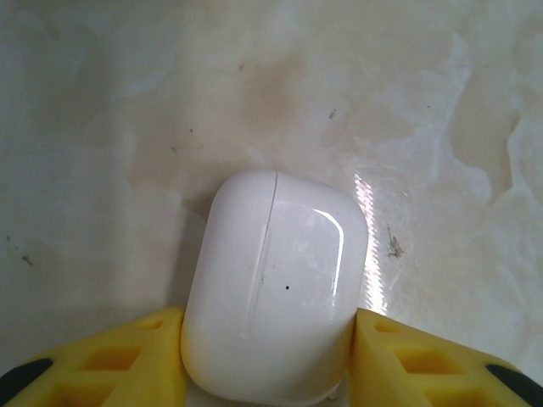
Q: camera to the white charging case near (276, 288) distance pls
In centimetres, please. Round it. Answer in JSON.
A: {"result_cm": 8}
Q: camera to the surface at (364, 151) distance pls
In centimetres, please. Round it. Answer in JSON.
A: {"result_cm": 11}
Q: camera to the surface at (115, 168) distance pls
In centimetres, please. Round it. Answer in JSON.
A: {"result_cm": 10}
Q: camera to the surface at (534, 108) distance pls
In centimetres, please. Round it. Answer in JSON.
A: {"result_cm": 12}
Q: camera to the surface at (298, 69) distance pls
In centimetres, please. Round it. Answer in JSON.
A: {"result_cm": 11}
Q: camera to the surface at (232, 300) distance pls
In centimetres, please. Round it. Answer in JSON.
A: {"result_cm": 8}
